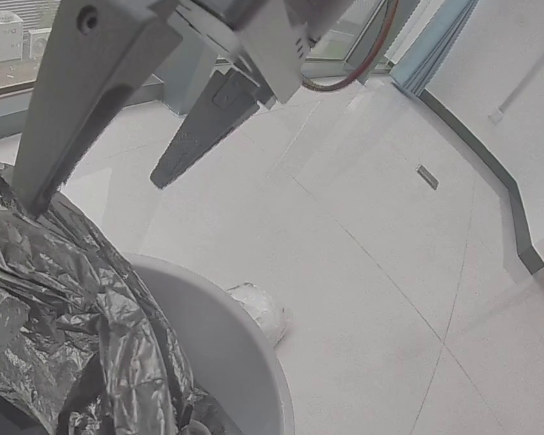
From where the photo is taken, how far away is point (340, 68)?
173.8 centimetres

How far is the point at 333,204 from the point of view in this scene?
2.895 ft

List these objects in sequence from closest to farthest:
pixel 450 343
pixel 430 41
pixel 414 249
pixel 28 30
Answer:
1. pixel 28 30
2. pixel 450 343
3. pixel 414 249
4. pixel 430 41

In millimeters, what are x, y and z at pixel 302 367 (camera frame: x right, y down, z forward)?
(60, 240, 527)

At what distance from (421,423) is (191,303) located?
60.1cm

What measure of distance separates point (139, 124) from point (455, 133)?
247.6 centimetres

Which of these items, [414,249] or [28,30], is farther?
[414,249]

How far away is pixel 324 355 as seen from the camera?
567mm

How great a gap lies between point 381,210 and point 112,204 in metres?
0.756

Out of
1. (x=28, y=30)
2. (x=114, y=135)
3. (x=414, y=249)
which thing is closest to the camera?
(x=28, y=30)

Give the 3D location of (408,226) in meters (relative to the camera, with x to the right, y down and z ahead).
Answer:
(0.418, 0.023, 1.044)

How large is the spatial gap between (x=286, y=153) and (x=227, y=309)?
2.369 feet

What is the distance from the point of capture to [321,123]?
118.4 centimetres

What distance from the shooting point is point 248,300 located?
50.3 centimetres

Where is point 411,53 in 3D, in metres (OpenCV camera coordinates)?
(0.969, -1.068, 2.180)

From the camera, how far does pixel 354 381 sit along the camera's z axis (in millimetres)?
567

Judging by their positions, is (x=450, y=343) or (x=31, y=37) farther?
(x=450, y=343)

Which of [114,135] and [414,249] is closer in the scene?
[114,135]

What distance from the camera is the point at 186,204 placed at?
611 millimetres

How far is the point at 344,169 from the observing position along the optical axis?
3.419 ft

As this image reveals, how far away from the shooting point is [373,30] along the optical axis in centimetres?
172.4

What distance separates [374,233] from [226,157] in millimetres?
431

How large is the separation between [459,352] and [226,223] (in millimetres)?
675
